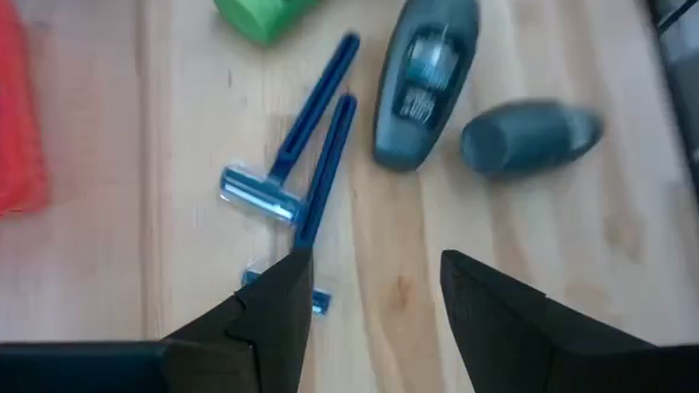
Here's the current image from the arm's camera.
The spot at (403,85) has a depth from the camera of 7.6 inches.
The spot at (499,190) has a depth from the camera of 8.0 inches.
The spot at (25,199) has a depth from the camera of 5.3 inches.
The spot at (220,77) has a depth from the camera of 6.8 inches.
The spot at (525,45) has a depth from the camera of 9.7 inches.
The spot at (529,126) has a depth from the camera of 7.9 inches.
